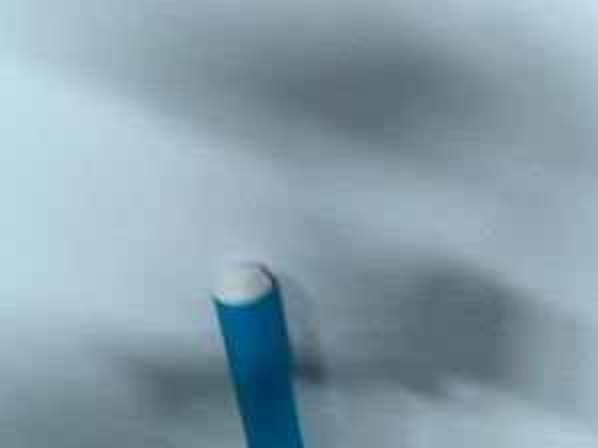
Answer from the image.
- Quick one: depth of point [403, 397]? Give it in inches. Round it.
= 9
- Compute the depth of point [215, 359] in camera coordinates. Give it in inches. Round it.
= 9
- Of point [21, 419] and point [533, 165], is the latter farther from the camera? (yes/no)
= no
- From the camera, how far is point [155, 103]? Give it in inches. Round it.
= 8
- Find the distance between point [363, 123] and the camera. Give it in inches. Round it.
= 8
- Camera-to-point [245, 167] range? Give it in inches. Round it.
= 8
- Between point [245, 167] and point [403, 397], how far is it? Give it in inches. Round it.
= 3
